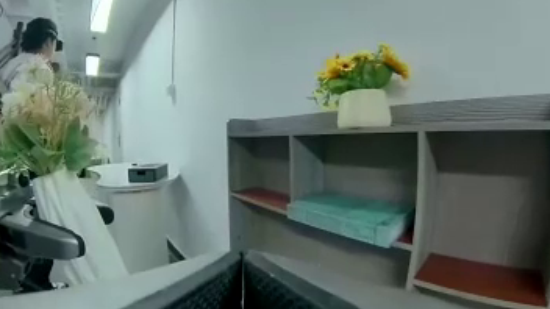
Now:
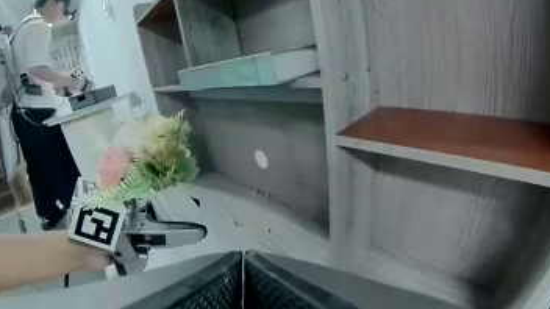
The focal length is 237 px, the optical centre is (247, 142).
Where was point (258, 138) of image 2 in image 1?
[323, 255]
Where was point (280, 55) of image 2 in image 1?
[391, 227]
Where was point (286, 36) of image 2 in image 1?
[370, 191]
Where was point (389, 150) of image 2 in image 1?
[446, 290]
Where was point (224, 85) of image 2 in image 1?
[340, 233]
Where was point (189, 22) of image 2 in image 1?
[297, 164]
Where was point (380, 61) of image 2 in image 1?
[437, 225]
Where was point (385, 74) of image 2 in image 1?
[439, 233]
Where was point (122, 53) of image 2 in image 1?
[176, 135]
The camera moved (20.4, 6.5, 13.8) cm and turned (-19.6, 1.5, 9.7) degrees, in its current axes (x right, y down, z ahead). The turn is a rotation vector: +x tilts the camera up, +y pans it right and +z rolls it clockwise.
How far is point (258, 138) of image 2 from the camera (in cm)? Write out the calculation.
Same point in image 1: (323, 255)
Lens distortion: too large to triangulate
Depth ~ 54.8 cm
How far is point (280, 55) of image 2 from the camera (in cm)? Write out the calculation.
Same point in image 1: (391, 227)
Lens distortion: too large to triangulate
Depth ~ 22.9 cm
